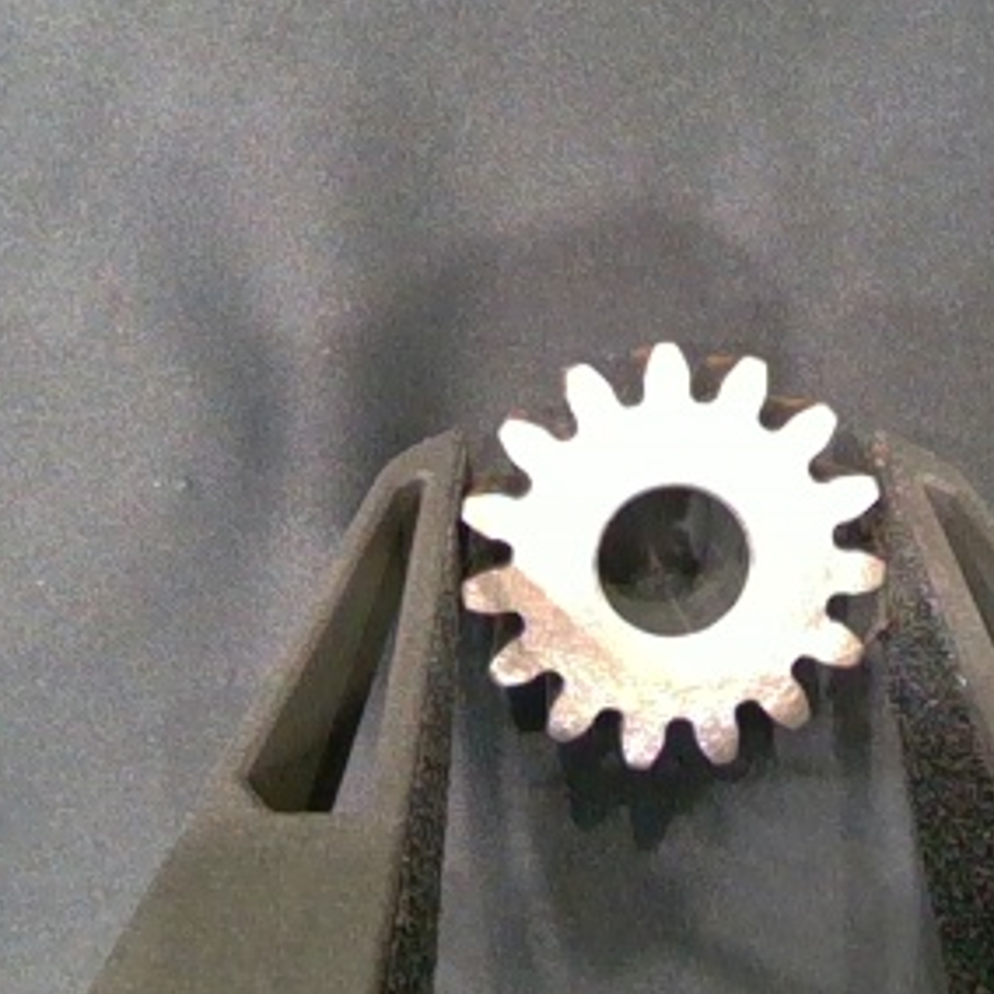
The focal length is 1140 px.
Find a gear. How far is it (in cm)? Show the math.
Location: (680, 460)
Edge pixels: (654, 352), (685, 718)
Apparent size = √((685 - 654)² + (718 - 352)²) = 367 px
Actual size ≈ 3.8 cm
Depth = focal length · actual size / apparent size = 1140 · 3.8 / 367 = 11.8 cm
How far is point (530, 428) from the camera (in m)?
0.12
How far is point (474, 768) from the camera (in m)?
0.14
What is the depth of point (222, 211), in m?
0.13
